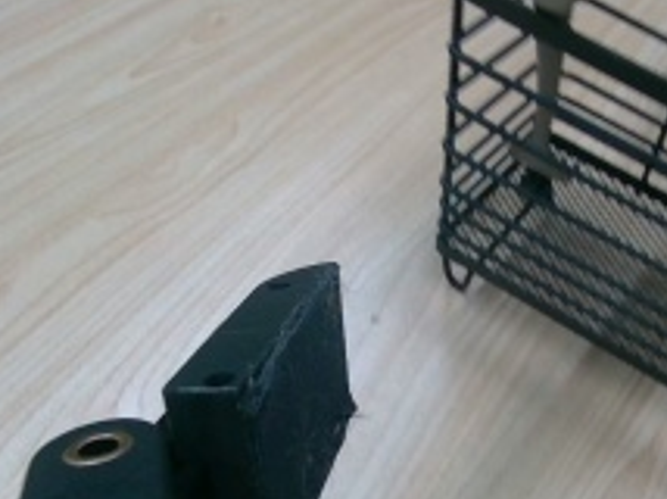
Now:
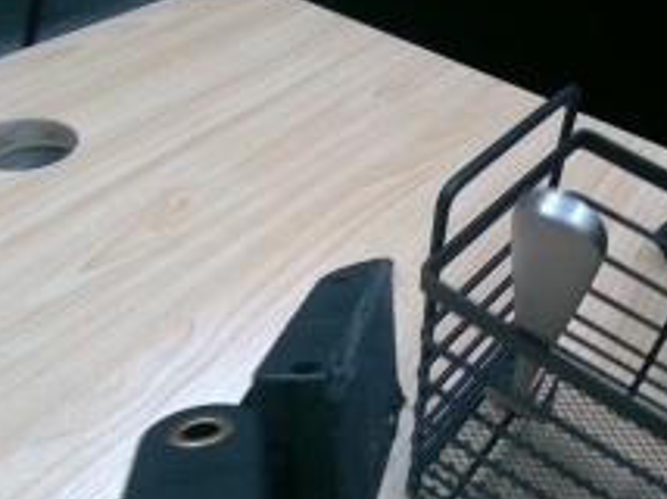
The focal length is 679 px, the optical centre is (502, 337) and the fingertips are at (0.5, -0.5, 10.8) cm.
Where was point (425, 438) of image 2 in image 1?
[454, 204]
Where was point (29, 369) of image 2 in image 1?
[91, 157]
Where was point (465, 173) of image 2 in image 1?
out of view
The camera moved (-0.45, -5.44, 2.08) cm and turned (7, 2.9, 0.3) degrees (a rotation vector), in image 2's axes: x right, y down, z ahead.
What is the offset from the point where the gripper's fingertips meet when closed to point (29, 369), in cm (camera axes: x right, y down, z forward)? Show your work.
Same point in image 1: (91, 157)
Lens distortion: small
Corrected for the turn = (91, 157) rotated by (-7, -2.9, -0.3) degrees = (53, 241)
Disparity in y = 241 − 369 = -128 px
Pixels from centre = 241 − 337 = -96 px
Depth = (focal length × move down − pixels from centre × move ahead) / disparity = (679 × (-5.44) − (-96) × 2.08) / (-128) = (-3693.76 − (-199.68)) / (-128) = -3494.08 / (-128) = 27.3 cm
Right of the camera ≈ -19.2 cm
Down from the camera ≈ 1.3 cm
Offset = (right, down, depth) − fingertips = (-19.2, 1.3, 27.3) − (0.5, -0.5, 10.8) = (-19.7, 1.8, 16.5) cm
Would closing now pinch that exact spot? no
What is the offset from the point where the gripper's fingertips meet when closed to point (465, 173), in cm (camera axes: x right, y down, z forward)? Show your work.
Same point in image 1: out of view, so can't triangulate
Depth ≈ 15.0 cm
Right of the camera = (x − centre x) × depth / focal length = (465 − 502) × 15.0 / 679 = -0.8 cm
Down from the camera = (y − centre y) × depth / focal length = (173 − 337) × 15.0 / 679 = -3.6 cm
Offset = (right, down, depth) − fingertips = (-0.8, -3.6, 15.0) − (0.5, -0.5, 10.8) = (-1.3, -3.1, 4.2) cm
Would closing now pinch that exact spot? no
